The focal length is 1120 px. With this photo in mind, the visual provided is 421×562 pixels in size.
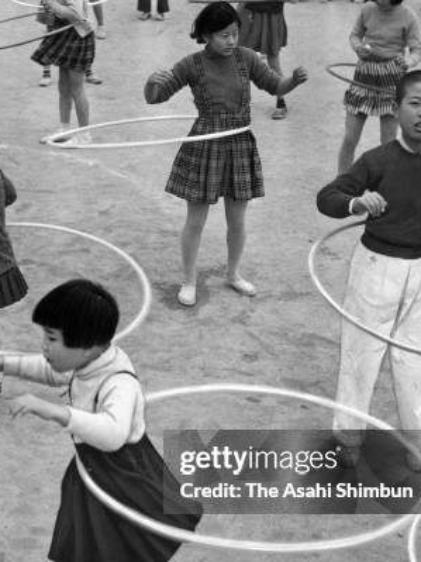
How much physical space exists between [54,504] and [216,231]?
11.6 ft

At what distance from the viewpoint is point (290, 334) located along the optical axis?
21.5 feet

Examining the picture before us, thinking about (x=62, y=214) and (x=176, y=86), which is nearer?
(x=176, y=86)

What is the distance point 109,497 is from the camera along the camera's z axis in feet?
11.2

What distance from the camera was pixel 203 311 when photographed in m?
6.80

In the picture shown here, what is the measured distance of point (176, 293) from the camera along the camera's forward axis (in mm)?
7012

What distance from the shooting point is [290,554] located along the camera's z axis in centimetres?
465

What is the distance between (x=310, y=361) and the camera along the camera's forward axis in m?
6.25

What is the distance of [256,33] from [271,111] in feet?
2.55

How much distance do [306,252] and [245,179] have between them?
1.23 metres

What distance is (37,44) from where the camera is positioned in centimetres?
1306

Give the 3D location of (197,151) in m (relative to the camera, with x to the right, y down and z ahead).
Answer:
(-0.07, -0.76, 6.56)

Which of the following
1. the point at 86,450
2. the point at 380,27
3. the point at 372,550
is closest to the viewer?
the point at 86,450

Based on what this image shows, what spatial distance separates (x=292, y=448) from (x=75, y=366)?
2.34 metres

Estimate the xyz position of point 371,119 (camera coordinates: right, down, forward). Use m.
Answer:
(1.54, -1.55, 10.81)

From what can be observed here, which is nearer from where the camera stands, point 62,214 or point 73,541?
point 73,541

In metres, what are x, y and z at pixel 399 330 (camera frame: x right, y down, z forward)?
(0.85, 0.22, 5.05)

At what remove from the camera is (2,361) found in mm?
3454

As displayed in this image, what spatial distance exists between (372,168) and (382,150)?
0.33ft

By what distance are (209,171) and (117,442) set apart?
3420 mm

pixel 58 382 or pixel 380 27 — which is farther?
pixel 380 27

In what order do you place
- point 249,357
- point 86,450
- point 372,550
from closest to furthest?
point 86,450 < point 372,550 < point 249,357

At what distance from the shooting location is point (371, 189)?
491 cm
